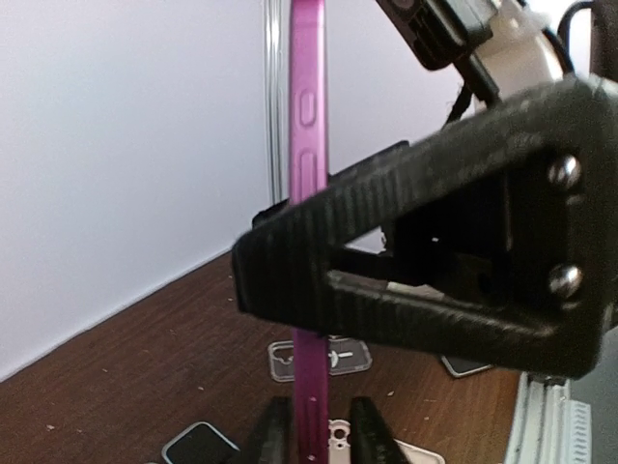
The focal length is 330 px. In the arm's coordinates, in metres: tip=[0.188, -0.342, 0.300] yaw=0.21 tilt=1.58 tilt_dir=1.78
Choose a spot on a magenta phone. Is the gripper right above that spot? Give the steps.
Magenta phone: at (307, 28)
Going straight down, the gripper lands at: (321, 410)
Error right in the picture ~ -0.004 m
Error up in the picture ~ 0.012 m
Picture right, in the arm's axes = (cos(yaw), sin(yaw)) = (cos(0.21), sin(0.21)) = (0.978, 0.208)
Picture up, in the arm's axes = (-sin(yaw), cos(yaw)) = (-0.208, 0.978)
Move = error right * picture right + error up * picture up = -0.004 * (0.978, 0.208) + 0.012 * (-0.208, 0.978) = (-0.006, 0.011) m
Goal = tip + move = (0.188, -0.342) + (-0.006, 0.011) = (0.182, -0.331) m
Distance to move = sqrt((-0.006)**2 + 0.011**2) = 0.013 m
Lined up (within 0.02 m)? 0.013 < 0.02, so yes
